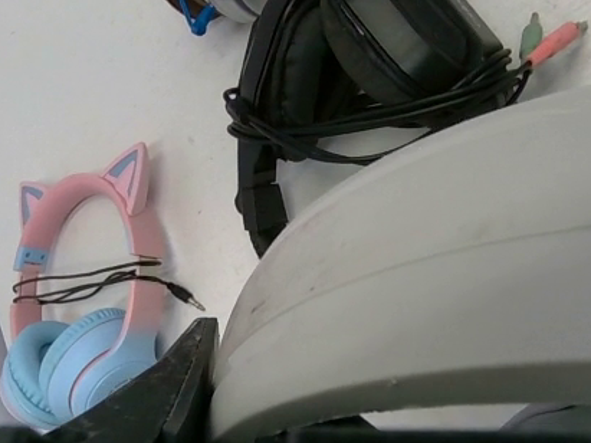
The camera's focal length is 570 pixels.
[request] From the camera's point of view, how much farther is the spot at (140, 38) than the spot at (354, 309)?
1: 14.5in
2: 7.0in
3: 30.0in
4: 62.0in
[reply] 1
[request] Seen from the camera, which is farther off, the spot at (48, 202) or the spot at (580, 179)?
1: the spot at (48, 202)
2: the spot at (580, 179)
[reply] 1
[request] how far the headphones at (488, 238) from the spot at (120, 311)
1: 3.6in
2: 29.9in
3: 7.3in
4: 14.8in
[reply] 4
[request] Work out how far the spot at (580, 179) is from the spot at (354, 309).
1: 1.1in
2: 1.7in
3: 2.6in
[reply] 1
